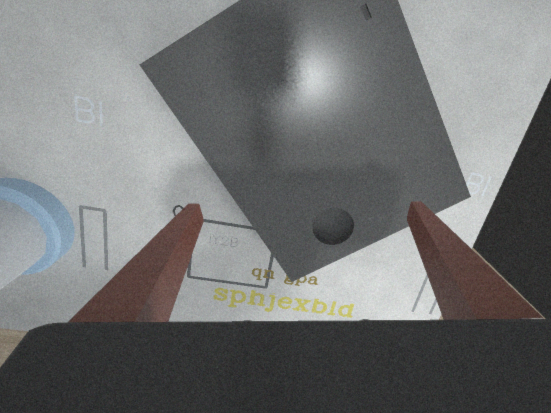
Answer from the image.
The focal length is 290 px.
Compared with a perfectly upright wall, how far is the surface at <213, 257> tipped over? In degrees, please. approximately 90°
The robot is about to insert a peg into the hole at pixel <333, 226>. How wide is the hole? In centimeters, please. approximately 3.6cm
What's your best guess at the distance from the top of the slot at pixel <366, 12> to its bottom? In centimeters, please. approximately 0.3cm
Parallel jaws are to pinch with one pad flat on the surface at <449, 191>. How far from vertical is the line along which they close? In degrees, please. approximately 0°
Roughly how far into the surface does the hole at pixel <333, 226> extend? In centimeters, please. approximately 0.9cm
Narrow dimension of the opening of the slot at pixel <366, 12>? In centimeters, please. approximately 0.5cm
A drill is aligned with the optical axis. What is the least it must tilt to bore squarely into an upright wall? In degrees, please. approximately 64°
